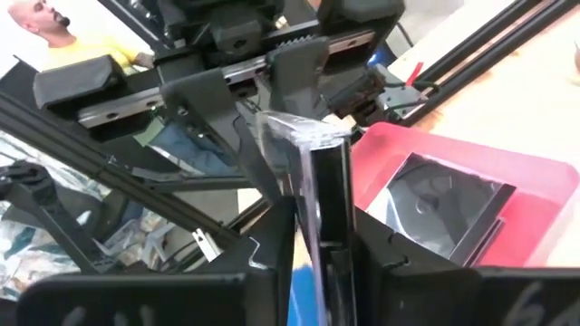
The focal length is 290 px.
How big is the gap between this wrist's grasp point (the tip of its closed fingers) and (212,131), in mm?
73

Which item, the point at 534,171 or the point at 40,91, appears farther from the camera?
the point at 534,171

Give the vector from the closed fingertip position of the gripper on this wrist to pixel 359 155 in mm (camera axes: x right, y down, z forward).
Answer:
(100, -27, 353)

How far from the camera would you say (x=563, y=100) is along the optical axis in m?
0.358

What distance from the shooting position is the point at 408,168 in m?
0.427

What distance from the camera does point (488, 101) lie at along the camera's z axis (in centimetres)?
42.3

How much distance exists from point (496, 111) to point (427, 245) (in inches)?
8.64

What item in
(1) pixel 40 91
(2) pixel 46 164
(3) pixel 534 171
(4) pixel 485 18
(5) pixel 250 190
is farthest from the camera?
(2) pixel 46 164

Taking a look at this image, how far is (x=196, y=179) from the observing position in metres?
0.483

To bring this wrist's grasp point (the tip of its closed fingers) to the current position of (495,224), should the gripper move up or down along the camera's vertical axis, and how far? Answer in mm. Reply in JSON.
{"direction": "down", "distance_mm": 50}

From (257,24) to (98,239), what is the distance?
2.602 metres

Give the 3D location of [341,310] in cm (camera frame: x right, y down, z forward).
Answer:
(1.4, 3.9, 7.7)

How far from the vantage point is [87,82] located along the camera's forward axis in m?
0.123

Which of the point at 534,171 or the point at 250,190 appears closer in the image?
the point at 534,171

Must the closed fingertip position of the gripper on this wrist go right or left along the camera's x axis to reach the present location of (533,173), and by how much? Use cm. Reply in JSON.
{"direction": "right", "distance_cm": 23.5}

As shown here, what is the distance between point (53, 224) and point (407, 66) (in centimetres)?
72.6

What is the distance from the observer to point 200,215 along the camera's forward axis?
0.538 meters

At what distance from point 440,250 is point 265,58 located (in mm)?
299

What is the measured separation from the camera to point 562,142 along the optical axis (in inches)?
13.09

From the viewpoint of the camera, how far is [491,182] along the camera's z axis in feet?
1.108

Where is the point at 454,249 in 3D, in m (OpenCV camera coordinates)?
(0.184, 0.098, 0.323)

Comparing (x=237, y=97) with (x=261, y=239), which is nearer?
(x=261, y=239)

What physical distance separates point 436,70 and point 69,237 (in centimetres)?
71.9

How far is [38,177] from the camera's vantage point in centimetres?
53.4

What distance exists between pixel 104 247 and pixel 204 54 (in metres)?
2.611

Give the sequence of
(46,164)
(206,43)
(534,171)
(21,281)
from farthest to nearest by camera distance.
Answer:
(46,164), (21,281), (534,171), (206,43)

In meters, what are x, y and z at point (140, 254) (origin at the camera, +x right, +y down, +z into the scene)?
(-1.383, 0.877, 2.728)
